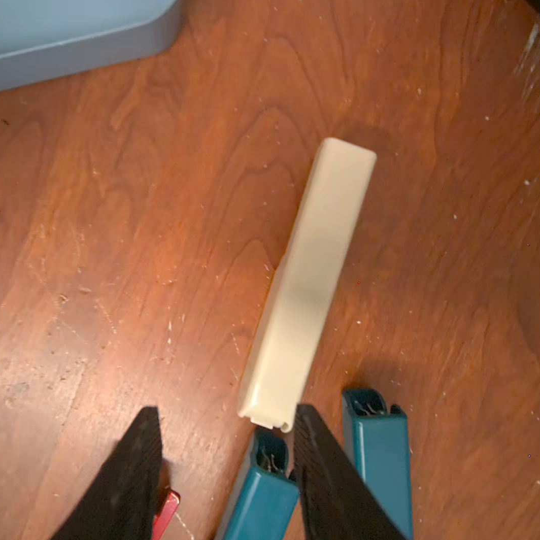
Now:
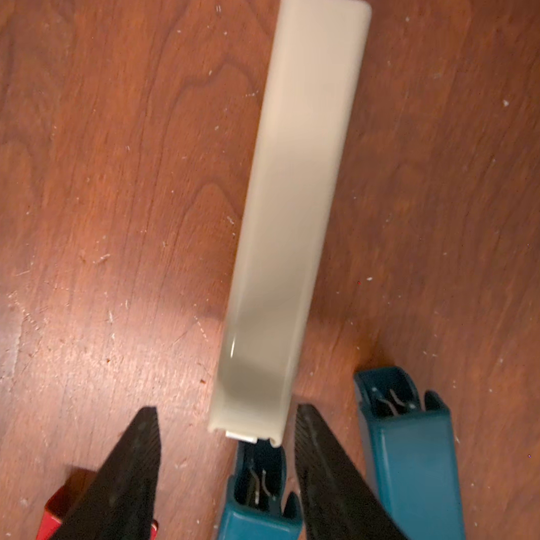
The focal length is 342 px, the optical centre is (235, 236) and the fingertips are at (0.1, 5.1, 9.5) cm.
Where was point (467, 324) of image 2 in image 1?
[422, 364]
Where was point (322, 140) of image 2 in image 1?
[341, 229]
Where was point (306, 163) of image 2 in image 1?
[330, 241]
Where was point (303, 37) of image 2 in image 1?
[336, 167]
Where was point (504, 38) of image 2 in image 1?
[455, 176]
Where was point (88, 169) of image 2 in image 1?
[171, 217]
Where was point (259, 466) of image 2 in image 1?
[269, 451]
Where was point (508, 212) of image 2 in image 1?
[453, 289]
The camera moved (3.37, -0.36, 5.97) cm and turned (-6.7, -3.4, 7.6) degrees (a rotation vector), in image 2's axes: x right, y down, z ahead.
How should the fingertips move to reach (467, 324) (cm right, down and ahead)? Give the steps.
In image 1: (422, 364)
Lens distortion: small, but non-square pixels can throw off triangulation
Estimated depth ~ 14.7 cm
Right of the camera ~ 10.0 cm
Down from the camera ~ 3.6 cm
Offset = (right, down, depth) - fingertips = (10.0, 3.6, 14.7) - (0.1, 5.1, 9.5) = (9.9, -1.5, 5.2) cm
Would closing now pinch that exact spot? no
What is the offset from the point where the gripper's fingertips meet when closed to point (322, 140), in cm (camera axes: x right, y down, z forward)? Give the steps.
In image 1: (341, 229)
Lens distortion: small
Without the rotation = (341, 229) rotated by (6.7, 3.4, -7.6) degrees = (360, 172)
Shift in x = 360 - 322 = 38 px
Pixels from centre = 360 - 235 = 125 px
Depth = (focal length * move right - pixels from centre * move ahead) / shift = (342 * 3.37 - 125 * 5.97) / 38 = (1152.54 - 746.25) / 38 = 406.29 / 38 = 10.7 cm
Right of the camera ~ 2.7 cm
Down from the camera ~ -2.8 cm
Offset = (right, down, depth) - fingertips = (2.7, -2.8, 10.7) - (0.1, 5.1, 9.5) = (2.6, -7.9, 1.2) cm
Would closing now pinch that exact spot? no
